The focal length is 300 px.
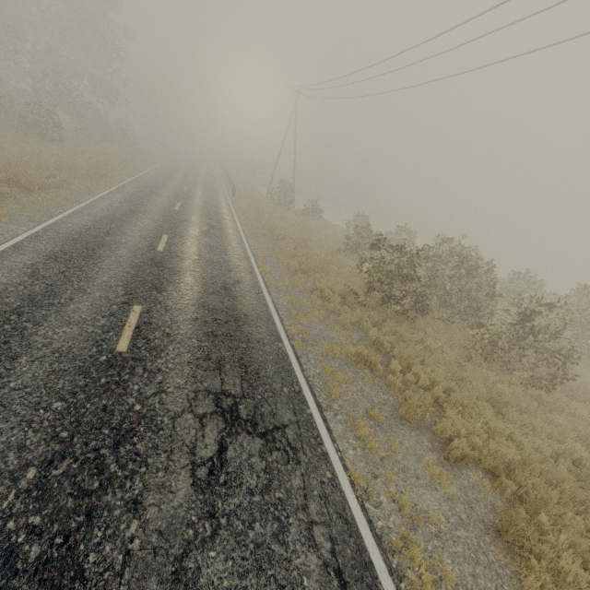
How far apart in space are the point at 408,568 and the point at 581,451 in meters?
6.13

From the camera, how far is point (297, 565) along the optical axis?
11.1ft

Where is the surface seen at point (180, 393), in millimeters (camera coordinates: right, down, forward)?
(-1971, 1686, 5066)

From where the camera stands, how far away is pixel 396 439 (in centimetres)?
601

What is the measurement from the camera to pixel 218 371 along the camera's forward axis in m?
5.86

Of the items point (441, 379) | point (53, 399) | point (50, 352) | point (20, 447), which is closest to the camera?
point (20, 447)

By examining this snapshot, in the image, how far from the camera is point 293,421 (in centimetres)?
536

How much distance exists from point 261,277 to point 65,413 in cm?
801

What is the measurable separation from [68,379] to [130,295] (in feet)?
9.95

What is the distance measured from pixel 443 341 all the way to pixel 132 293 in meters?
10.3

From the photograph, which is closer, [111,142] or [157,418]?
[157,418]

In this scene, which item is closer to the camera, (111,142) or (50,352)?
(50,352)

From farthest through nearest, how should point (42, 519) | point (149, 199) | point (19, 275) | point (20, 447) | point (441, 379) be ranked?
1. point (149, 199)
2. point (441, 379)
3. point (19, 275)
4. point (20, 447)
5. point (42, 519)

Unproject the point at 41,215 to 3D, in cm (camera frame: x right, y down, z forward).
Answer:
(-939, -296, 1095)

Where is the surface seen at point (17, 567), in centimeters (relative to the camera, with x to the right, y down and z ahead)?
(-254, 249, 270)

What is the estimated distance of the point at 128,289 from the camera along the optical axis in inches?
297

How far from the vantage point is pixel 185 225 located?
47.1 ft

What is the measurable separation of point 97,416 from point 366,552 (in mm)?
4094

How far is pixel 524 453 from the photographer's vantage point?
662cm

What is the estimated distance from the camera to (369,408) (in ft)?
20.8

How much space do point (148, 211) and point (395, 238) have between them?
1912 cm

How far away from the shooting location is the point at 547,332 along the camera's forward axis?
31.3 feet

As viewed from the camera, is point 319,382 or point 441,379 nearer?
point 319,382
